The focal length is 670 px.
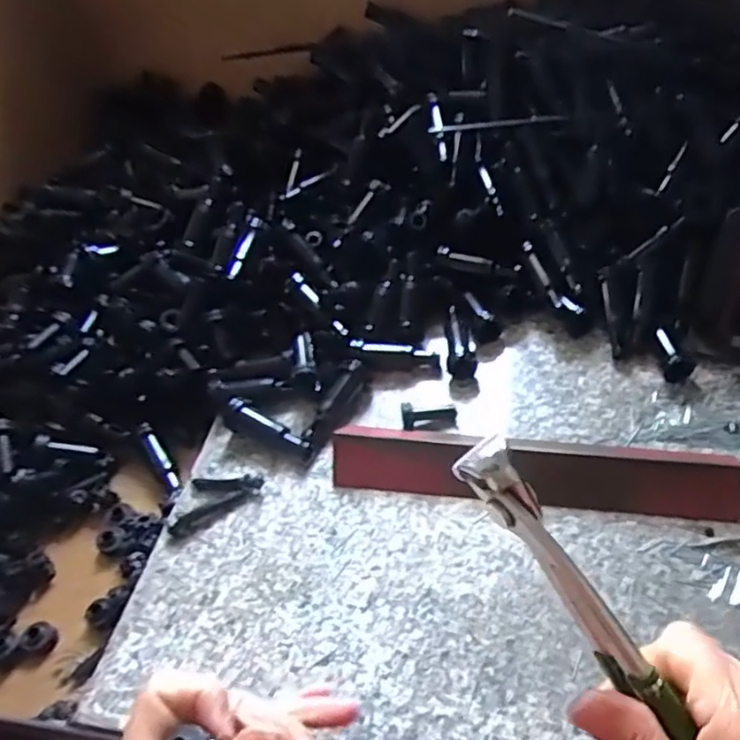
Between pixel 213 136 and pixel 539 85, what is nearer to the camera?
pixel 539 85

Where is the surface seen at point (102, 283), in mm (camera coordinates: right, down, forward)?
(-204, -64, 586)

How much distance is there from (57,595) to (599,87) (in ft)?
1.783

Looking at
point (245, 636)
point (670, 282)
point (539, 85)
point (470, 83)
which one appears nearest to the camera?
point (245, 636)

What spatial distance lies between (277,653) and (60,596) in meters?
0.176

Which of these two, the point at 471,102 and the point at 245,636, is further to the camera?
the point at 471,102

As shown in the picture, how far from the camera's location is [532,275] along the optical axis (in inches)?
20.41

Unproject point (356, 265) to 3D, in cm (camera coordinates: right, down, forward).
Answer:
(-0.5, -7.8, 54.3)

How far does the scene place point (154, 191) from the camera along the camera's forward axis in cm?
62.6

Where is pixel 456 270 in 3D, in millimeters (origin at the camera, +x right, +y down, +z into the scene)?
(72, -76, 538)

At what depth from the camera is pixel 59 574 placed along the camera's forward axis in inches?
19.08

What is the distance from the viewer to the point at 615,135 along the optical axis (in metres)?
0.519

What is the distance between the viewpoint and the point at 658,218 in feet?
1.643

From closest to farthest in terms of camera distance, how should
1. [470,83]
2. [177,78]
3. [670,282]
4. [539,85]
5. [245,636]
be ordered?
1. [245,636]
2. [670,282]
3. [539,85]
4. [470,83]
5. [177,78]

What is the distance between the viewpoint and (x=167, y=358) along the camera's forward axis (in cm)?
53.4

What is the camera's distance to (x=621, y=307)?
482 millimetres

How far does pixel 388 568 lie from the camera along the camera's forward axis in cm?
40.7

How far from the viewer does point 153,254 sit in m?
0.581

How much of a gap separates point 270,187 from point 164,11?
258 millimetres

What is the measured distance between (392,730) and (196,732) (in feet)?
0.398

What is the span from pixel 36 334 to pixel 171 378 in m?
0.109

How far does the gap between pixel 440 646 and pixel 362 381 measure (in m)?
0.206
